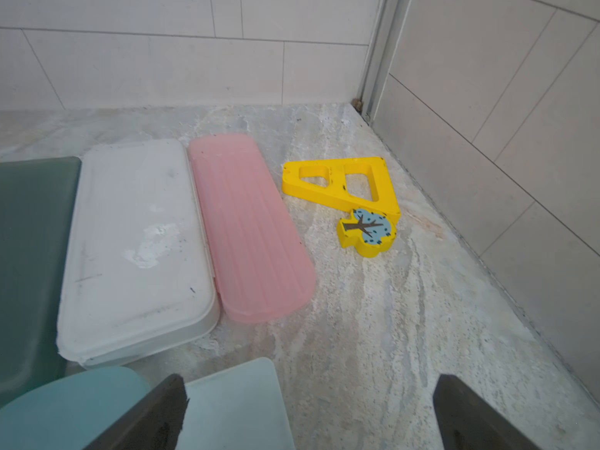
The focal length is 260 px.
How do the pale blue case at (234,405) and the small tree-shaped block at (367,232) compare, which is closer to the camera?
the pale blue case
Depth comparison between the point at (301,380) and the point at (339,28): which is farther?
the point at (339,28)
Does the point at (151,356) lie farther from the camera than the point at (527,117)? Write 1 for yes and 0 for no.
0
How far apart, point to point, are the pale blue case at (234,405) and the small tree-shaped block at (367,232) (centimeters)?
16.7 centimetres
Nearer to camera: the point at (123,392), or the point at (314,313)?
the point at (123,392)
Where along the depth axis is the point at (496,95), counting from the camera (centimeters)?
27.2 centimetres
